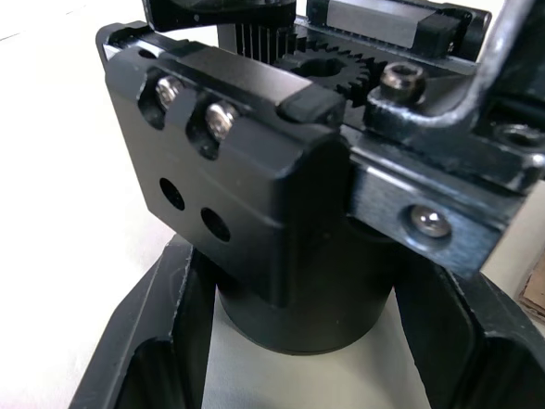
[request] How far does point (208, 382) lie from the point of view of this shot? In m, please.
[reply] ~0.080 metres
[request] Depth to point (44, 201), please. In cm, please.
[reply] ~11.3 centimetres
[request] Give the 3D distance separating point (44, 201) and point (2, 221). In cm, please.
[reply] ~1.3 centimetres
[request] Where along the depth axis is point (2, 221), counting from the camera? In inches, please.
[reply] ~4.2 inches
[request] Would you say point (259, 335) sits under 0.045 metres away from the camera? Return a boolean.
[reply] false
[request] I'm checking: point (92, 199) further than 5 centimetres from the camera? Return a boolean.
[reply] true
